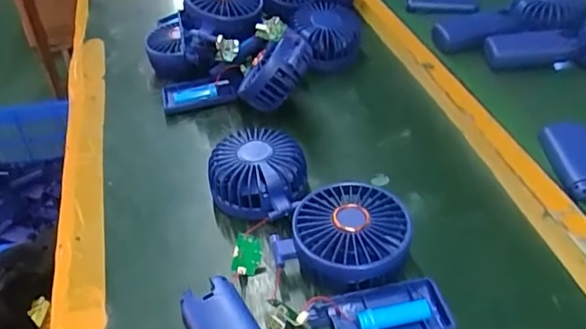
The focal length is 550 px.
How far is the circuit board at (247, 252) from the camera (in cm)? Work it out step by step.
Opposite edges: (247, 234), (247, 277)
Physical span ≈ 3.4 cm
Span in the image = 277 - 234 = 43 px
Depth = focal length × physical span / span in the image = 550 × 3.4 / 43 = 43.5 cm
